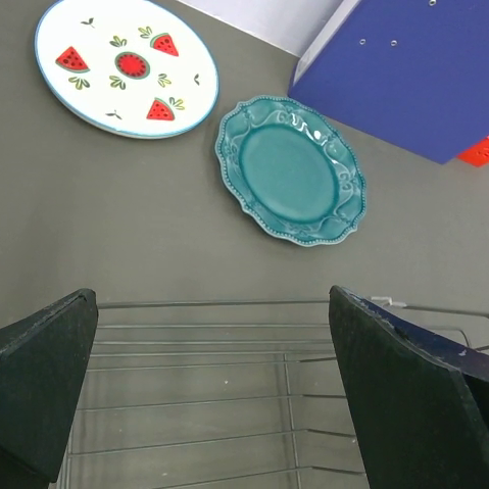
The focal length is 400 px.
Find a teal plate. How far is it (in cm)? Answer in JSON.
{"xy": [292, 174], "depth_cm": 48.9}
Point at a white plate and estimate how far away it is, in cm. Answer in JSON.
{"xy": [123, 61], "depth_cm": 45.8}
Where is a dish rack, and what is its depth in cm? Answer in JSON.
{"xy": [215, 395], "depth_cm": 36.4}
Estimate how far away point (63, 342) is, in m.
0.117
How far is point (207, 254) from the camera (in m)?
0.414
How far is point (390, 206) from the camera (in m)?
0.544
